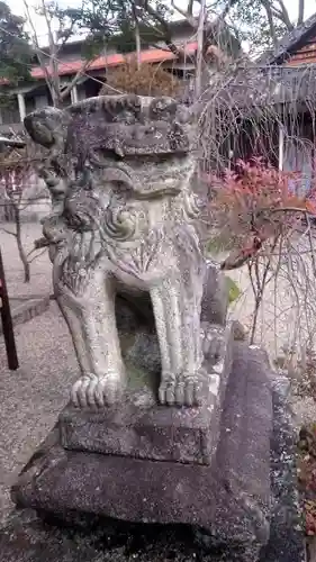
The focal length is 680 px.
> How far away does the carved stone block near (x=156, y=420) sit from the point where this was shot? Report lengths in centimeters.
~176.9 cm
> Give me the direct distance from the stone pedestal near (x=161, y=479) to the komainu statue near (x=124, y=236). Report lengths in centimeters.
~61.6 cm
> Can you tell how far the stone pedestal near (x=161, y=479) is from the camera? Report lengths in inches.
~66.8 in
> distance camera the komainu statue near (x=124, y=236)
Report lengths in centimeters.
~172.6 cm
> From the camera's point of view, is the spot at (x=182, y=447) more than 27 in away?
yes
